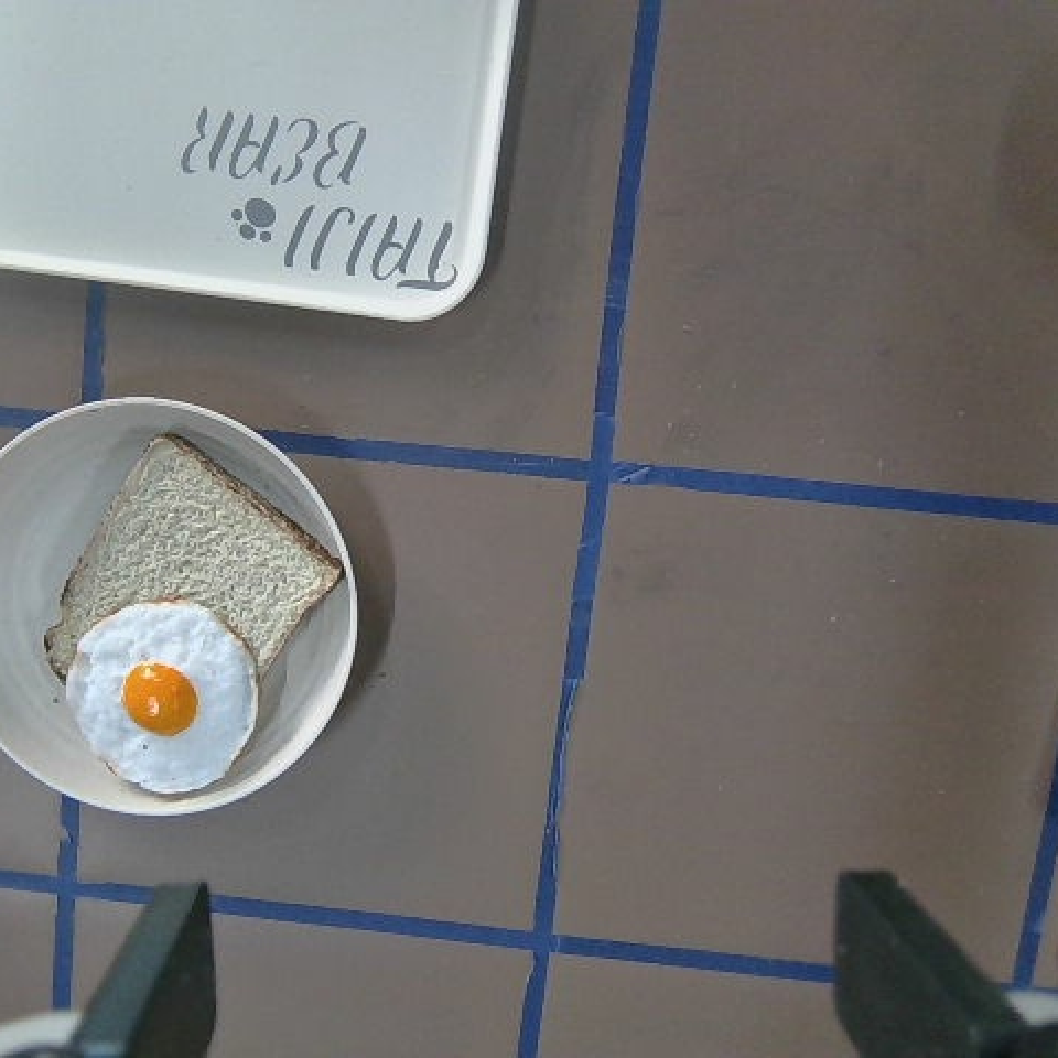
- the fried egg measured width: 0.092 meters
